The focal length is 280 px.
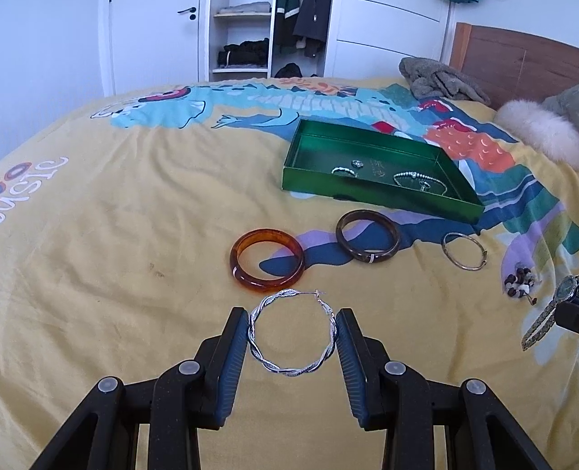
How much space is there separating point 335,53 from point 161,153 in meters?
1.406

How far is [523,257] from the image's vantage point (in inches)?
11.64

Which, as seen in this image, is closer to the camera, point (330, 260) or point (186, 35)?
point (330, 260)

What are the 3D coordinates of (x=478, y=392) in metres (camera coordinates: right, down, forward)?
(0.056, 0.047, 0.059)

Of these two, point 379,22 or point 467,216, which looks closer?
point 467,216

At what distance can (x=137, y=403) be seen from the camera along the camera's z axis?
2.46 inches

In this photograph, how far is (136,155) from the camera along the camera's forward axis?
43.1cm

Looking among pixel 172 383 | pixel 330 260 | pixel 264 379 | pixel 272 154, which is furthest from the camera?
pixel 272 154

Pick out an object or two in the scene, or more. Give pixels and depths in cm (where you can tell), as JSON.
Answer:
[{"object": "dark brown bangle", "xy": [369, 256]}, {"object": "amber bangle", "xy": [267, 285]}, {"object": "wooden headboard", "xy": [524, 57]}, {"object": "grey garment", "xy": [438, 79], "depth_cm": 77.4}, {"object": "fur cushion", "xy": [547, 134]}, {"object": "twisted silver hoop earring", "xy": [282, 370]}]

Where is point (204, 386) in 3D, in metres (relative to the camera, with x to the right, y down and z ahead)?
(-0.026, 0.045, 0.072)

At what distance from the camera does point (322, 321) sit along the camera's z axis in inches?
9.13

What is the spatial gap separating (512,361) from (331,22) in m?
1.713

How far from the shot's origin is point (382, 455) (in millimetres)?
143

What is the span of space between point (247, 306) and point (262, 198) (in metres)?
0.159

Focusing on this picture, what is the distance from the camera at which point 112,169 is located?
1.308 feet

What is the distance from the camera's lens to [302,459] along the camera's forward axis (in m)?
0.143

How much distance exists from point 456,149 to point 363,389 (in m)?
0.639

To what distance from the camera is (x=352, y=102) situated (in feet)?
2.518
